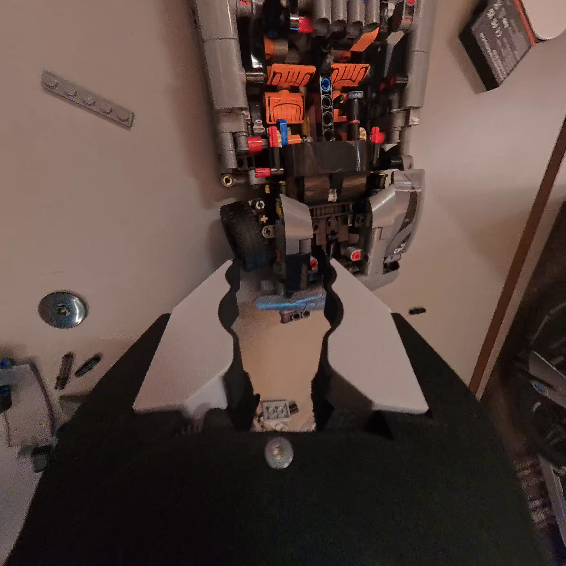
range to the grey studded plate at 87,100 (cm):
12.9
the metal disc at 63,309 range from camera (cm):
15.1
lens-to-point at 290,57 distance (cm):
12.5
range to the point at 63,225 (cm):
14.3
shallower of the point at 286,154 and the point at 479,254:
point at 286,154
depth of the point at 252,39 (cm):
11.4
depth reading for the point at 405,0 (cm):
11.7
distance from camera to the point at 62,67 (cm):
12.6
